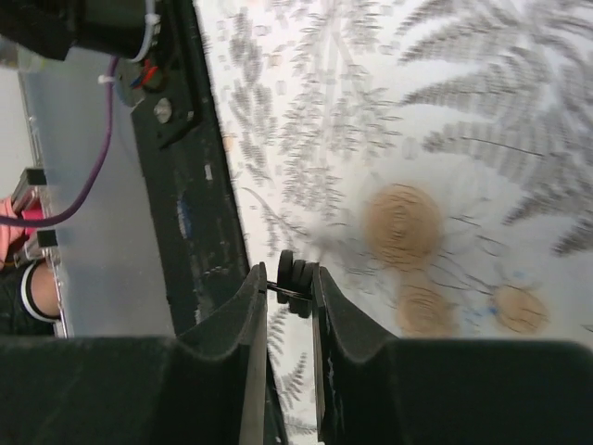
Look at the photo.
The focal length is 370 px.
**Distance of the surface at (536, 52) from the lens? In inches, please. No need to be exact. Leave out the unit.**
5

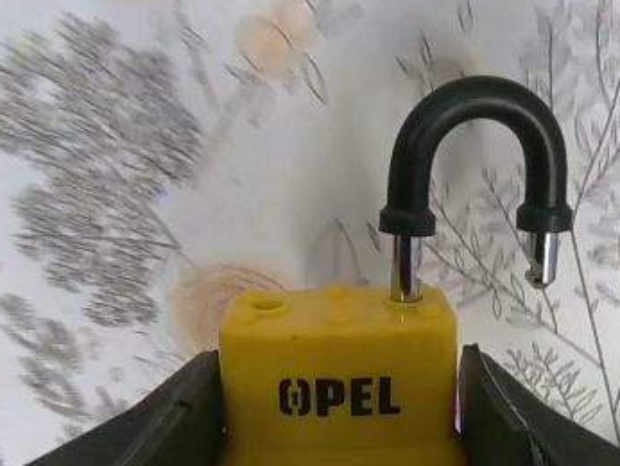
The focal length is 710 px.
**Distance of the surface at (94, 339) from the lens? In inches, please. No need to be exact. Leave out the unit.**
8

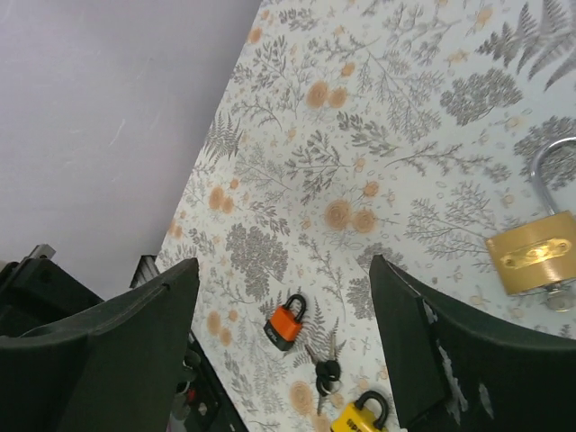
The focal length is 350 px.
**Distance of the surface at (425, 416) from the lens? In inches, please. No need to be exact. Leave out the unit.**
4

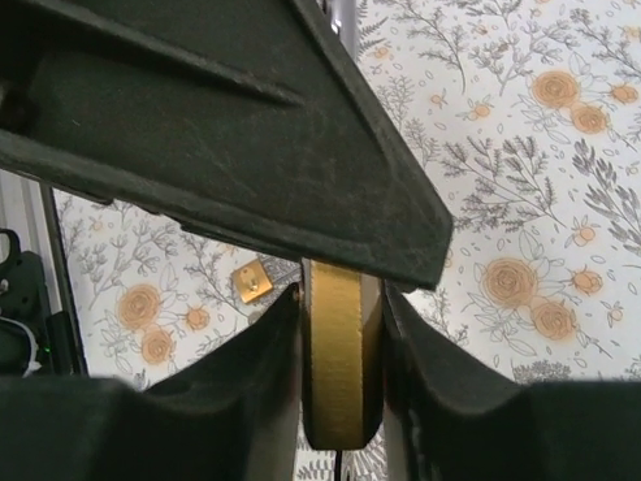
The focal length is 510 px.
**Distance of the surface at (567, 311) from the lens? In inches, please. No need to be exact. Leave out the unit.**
14

